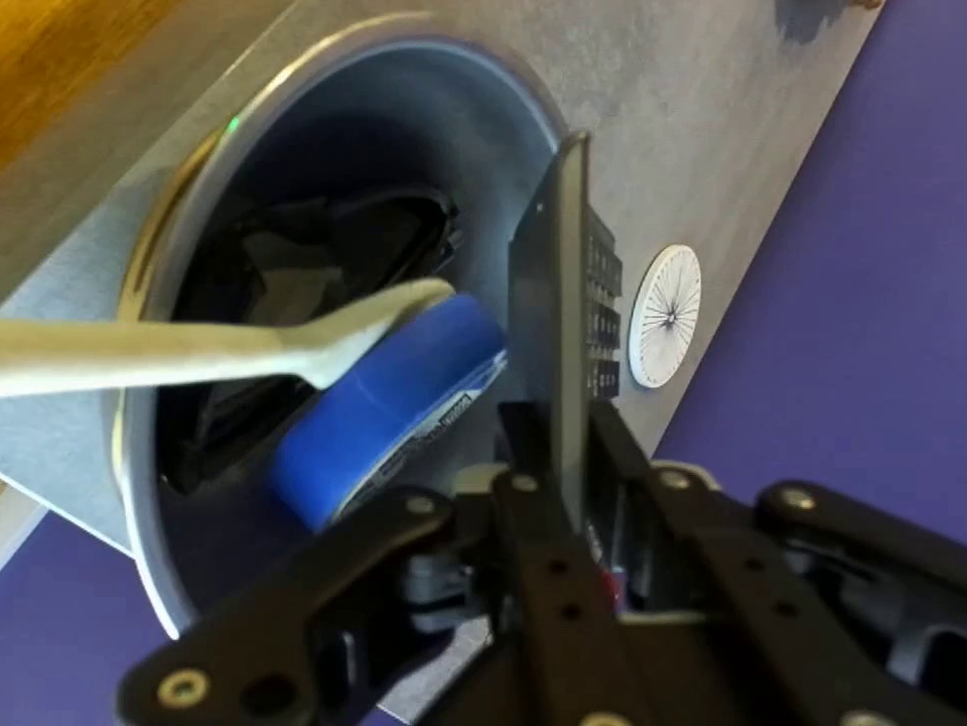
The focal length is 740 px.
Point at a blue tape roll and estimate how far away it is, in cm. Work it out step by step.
Pixel: (396, 403)
Edges: (280, 500), (489, 318)
Size in the image = sqrt((489 - 280)^2 + (500 - 318)^2) = 277 px
Actual size ≈ 8.5 cm
Distance = focal length * actual size / size in the image = 740 * 8.5 / 277 = 22.7 cm
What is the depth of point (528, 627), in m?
0.09
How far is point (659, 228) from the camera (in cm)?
50.7
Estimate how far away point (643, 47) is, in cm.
42.8
